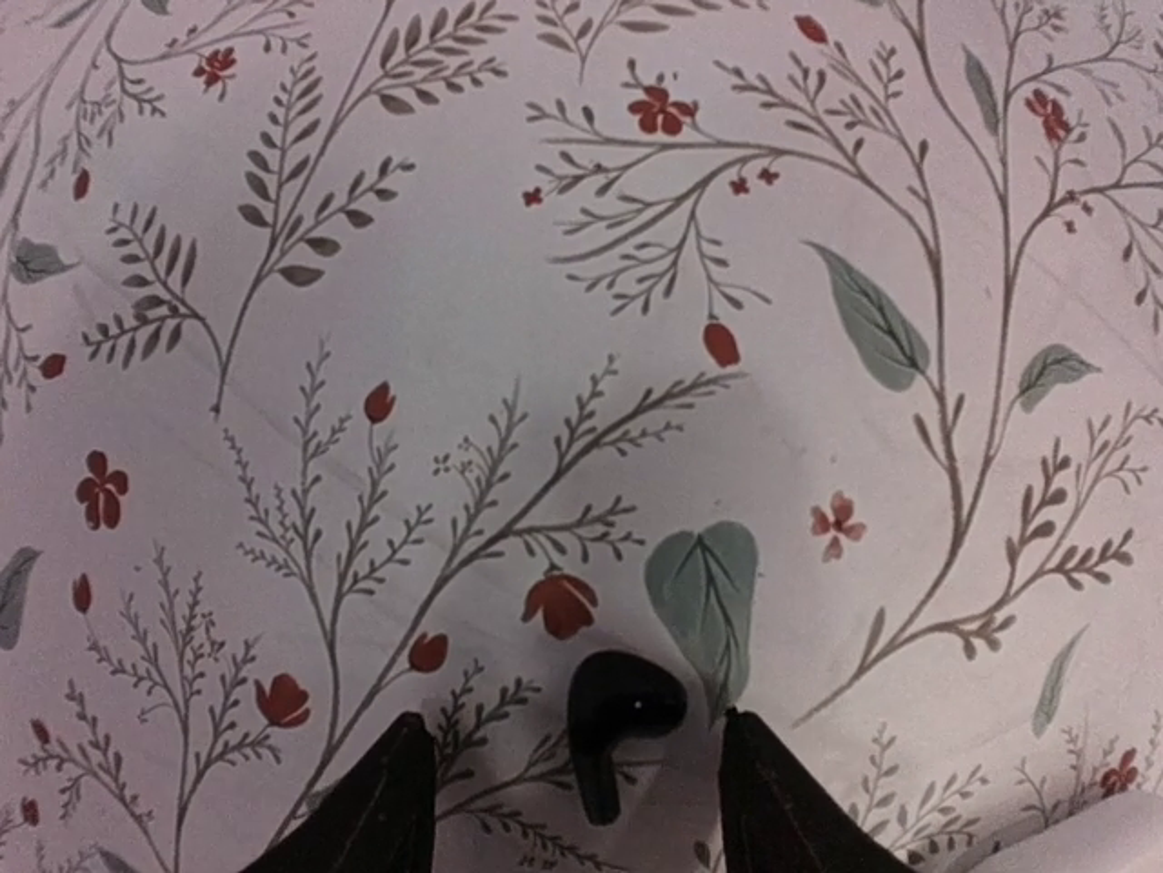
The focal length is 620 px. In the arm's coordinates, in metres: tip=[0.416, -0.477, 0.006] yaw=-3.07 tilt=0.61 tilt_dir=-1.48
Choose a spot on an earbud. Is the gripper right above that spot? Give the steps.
Earbud: at (624, 695)
Spot straight below the gripper: (578, 742)
Offset right in the picture ≈ 0.007 m
Offset up in the picture ≈ 0.009 m
Picture right, in the arm's axes = (cos(yaw), sin(yaw)) = (cos(-3.07), sin(-3.07)) = (-0.997, -0.072)
Picture up, in the arm's axes = (-sin(yaw), cos(yaw)) = (0.072, -0.997)
Move = offset right × picture right + offset up × picture up = 0.007 × (-0.997, -0.072) + 0.009 × (0.072, -0.997) = (-0.006, -0.009) m
Goal = tip + move = (0.416, -0.477) + (-0.006, -0.009) = (0.410, -0.486) m
Distance to move = √((-0.006)² + (-0.009)²) = 0.011 m
Lined up (within 0.02 m)? 0.011 < 0.02, so yes
